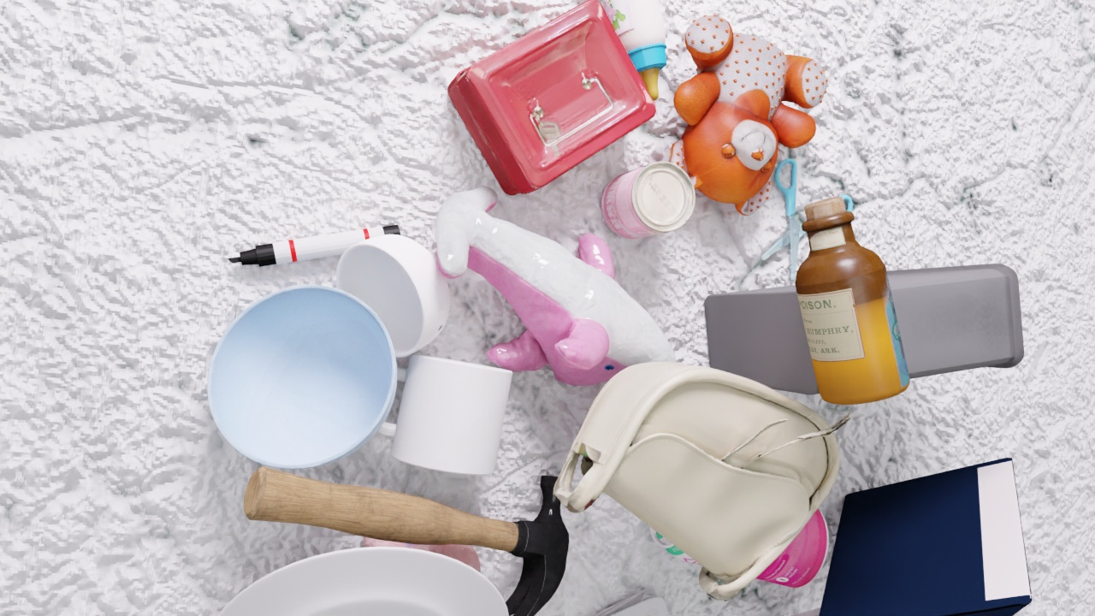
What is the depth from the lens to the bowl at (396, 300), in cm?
67.3
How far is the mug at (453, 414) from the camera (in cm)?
68.8
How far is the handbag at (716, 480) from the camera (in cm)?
64.5
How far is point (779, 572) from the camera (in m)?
0.738
